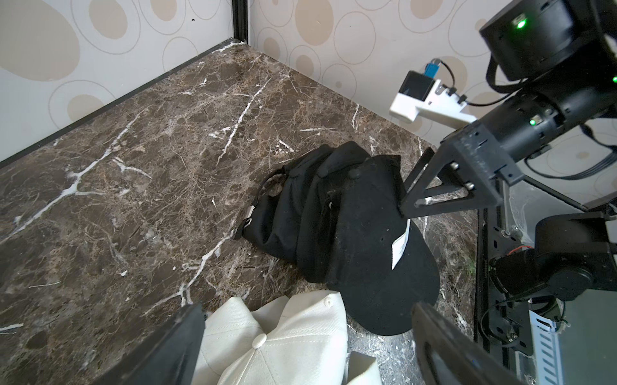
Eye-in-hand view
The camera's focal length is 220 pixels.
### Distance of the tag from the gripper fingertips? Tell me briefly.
The distance separating the tag from the fingertips is 191 millimeters.

